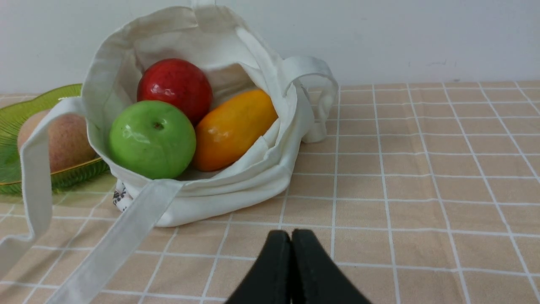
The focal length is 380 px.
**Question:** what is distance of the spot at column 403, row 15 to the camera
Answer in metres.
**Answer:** 0.531m

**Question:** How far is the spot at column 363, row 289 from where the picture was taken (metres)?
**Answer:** 0.297m

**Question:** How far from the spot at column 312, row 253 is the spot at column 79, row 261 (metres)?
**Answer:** 0.320m

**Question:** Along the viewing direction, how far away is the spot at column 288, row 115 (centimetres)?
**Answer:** 36.6cm

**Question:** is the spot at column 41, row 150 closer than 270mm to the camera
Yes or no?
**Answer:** no

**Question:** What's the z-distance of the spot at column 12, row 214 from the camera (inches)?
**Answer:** 16.4in

